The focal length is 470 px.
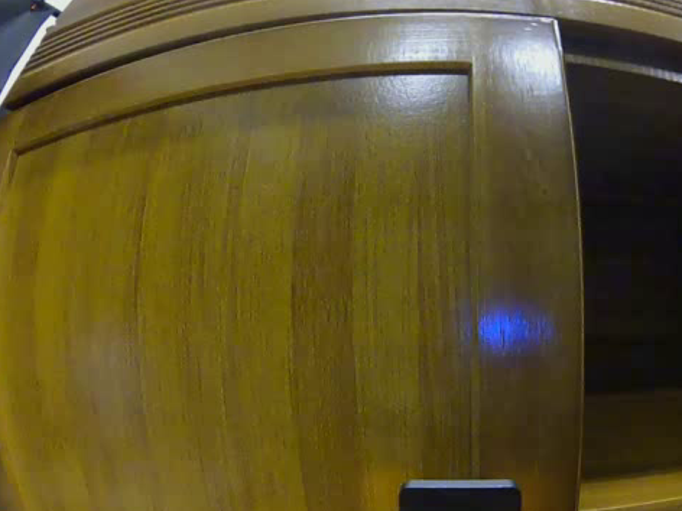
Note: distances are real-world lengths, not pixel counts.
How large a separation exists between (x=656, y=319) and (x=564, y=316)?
1.354 ft

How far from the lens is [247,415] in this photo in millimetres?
140

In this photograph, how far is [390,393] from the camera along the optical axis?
13.3cm

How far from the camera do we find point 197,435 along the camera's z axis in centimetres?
14.2

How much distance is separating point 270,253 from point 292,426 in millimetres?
62

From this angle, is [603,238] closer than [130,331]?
No

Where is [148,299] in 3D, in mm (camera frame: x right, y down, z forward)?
(-68, 13, 153)

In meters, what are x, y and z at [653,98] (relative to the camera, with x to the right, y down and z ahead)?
(0.142, -0.100, 0.181)

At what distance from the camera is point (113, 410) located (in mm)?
149

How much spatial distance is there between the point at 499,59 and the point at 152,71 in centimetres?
13.6

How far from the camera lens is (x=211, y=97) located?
163 millimetres

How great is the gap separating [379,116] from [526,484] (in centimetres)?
14.4

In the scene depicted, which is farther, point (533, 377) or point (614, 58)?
point (614, 58)

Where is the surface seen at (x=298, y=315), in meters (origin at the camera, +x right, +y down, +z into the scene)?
(-0.013, 0.020, 0.143)

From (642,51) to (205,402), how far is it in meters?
0.232

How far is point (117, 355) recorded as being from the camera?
15.2 cm

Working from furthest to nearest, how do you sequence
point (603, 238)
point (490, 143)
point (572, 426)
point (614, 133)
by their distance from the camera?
point (603, 238) → point (614, 133) → point (490, 143) → point (572, 426)

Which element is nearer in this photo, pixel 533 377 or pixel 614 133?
pixel 533 377

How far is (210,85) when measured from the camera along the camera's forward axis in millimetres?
164

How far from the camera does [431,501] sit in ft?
0.327

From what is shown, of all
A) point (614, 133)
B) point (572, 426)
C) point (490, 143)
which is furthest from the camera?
point (614, 133)

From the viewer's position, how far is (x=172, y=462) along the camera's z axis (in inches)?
5.59

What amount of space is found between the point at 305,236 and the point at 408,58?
0.261 ft
